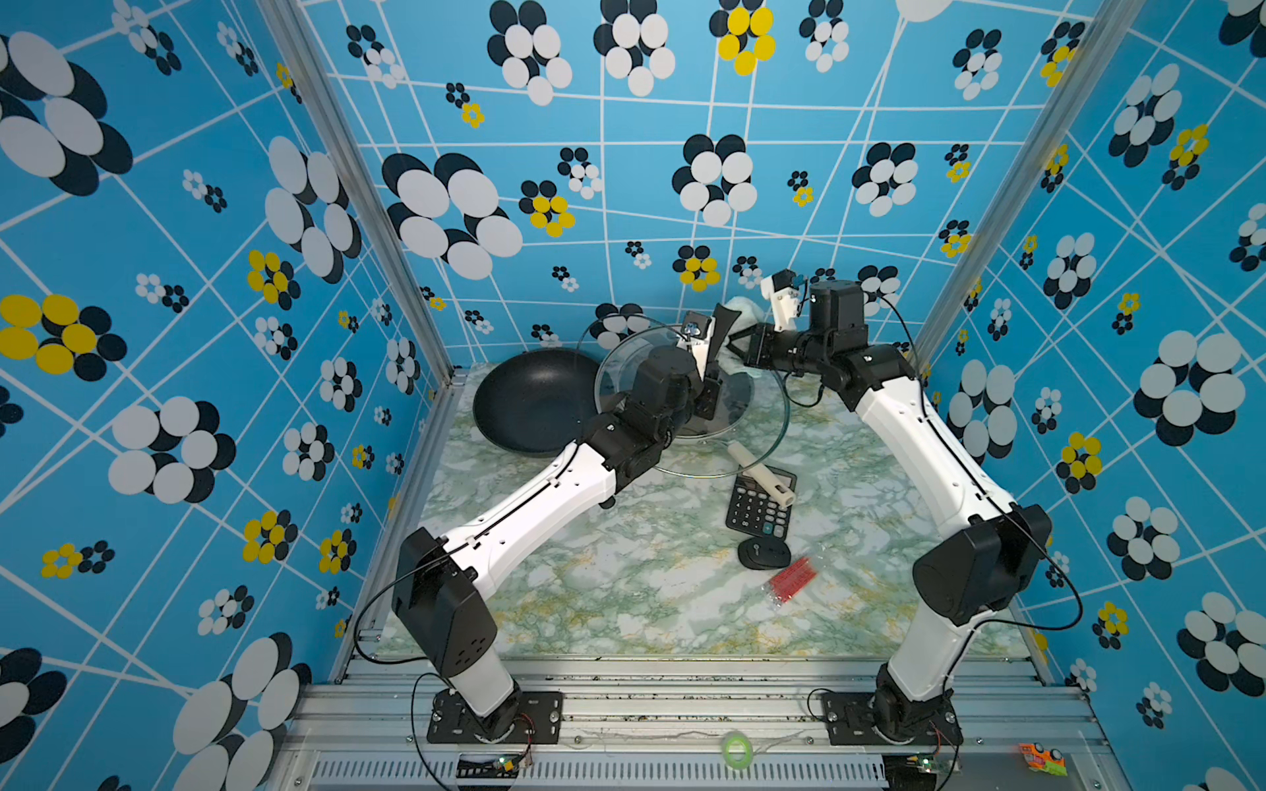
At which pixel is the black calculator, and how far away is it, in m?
(755, 498), 0.975 m
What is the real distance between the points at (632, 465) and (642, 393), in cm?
8.1
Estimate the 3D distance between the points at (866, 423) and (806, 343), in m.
0.14
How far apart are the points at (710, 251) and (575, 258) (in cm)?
28.5
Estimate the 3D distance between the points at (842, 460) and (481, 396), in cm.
80.8
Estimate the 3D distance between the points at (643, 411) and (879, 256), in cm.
74.8
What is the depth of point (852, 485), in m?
1.02
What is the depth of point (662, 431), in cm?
58.3
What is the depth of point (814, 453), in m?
1.08
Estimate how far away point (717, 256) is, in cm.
102.8
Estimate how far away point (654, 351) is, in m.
0.56
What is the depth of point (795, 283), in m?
0.70
